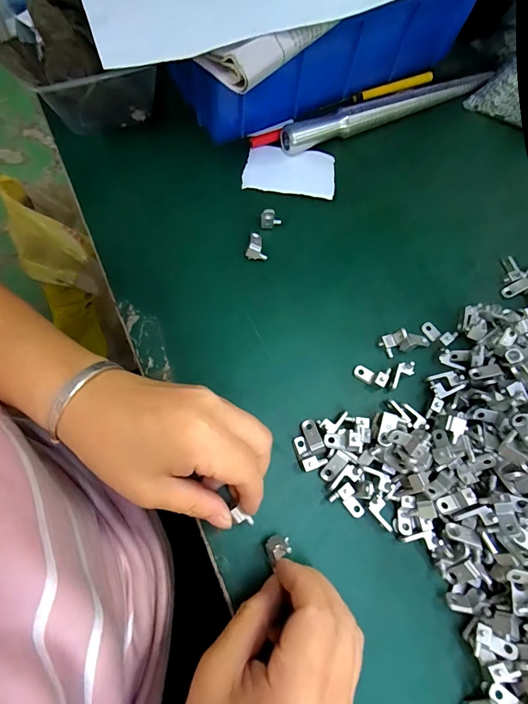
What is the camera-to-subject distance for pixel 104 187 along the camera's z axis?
1.097ft

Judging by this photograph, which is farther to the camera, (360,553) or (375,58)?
(375,58)

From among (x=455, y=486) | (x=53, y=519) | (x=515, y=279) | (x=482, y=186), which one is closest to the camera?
(x=53, y=519)

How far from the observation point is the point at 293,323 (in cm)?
29.3

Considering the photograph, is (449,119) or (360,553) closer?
(360,553)

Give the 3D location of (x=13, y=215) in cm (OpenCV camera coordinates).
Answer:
(-36.0, -19.6, 53.8)

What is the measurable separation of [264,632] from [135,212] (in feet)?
1.05

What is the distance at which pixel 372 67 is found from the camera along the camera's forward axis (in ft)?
1.10

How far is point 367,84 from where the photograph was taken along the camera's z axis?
13.89 inches

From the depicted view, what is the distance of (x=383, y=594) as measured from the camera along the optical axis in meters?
0.24

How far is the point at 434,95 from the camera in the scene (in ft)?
1.16

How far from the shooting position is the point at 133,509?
0.997 ft

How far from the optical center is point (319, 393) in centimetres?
27.6

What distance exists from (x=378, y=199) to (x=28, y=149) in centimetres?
146.2

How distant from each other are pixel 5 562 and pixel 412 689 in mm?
237

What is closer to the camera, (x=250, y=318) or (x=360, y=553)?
(x=360, y=553)

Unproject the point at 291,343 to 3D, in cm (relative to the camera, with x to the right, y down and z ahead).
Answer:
(2.1, -0.6, 28.8)

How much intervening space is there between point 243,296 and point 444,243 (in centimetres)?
18.1

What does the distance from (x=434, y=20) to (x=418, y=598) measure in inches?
17.92

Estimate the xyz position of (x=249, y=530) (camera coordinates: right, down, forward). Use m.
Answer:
(-0.009, 0.116, 0.244)

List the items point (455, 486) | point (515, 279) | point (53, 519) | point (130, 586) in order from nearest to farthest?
point (53, 519)
point (455, 486)
point (130, 586)
point (515, 279)

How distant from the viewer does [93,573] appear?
0.22m

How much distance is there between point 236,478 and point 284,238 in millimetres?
201
